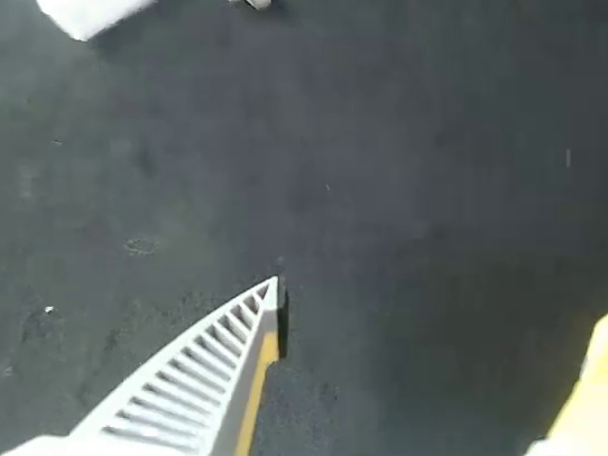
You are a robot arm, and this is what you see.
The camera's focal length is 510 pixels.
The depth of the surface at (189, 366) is 102 millimeters.
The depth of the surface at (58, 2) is 210 millimeters.
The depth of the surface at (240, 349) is 107 millimeters.
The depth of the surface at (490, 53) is 177 millimeters.
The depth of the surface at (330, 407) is 165 millimeters.
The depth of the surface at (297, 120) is 195 millimeters.
